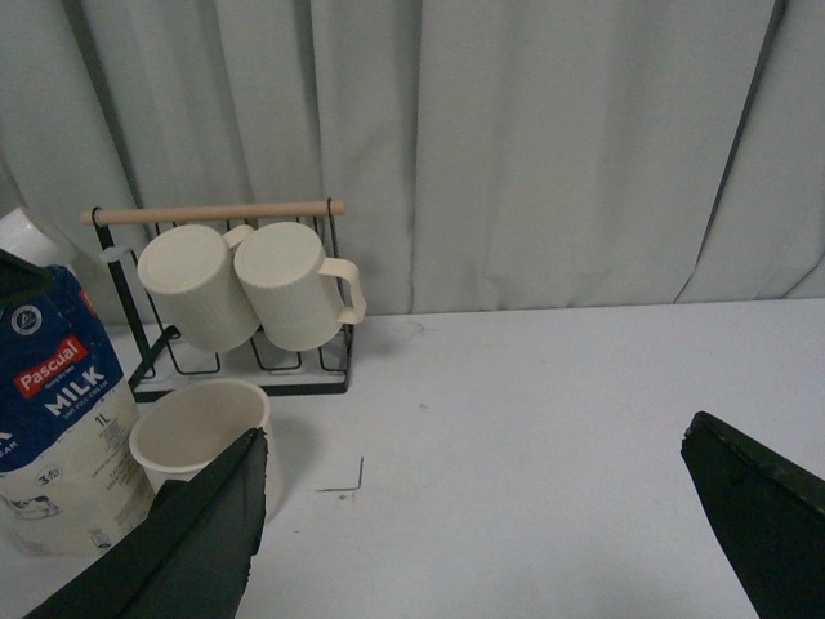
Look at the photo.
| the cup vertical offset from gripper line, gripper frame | Down by 21.1 centimetres. |
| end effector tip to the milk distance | 29.8 centimetres. |
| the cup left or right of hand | Left. |
